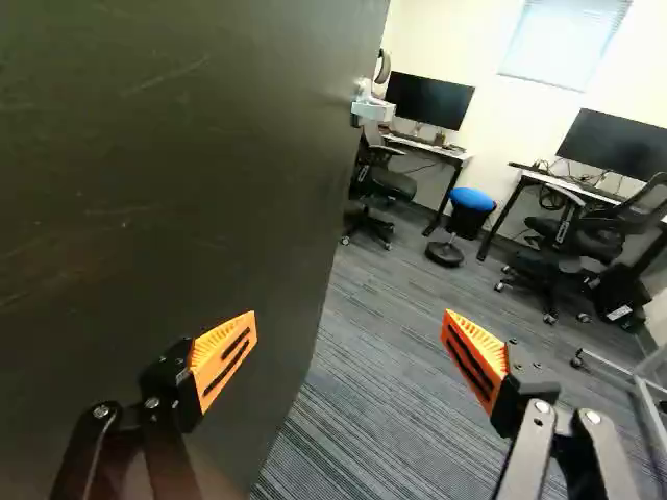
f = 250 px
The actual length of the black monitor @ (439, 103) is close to 2.5 ft.
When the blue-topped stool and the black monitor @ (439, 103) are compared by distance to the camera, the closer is the blue-topped stool.
